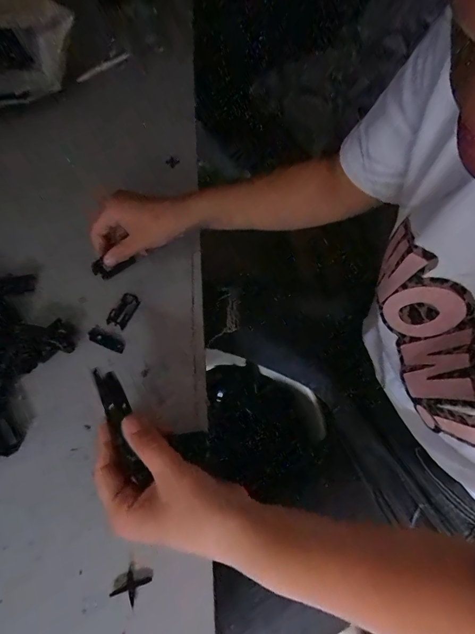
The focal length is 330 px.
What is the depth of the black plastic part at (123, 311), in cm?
35.1
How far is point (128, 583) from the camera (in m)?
0.236
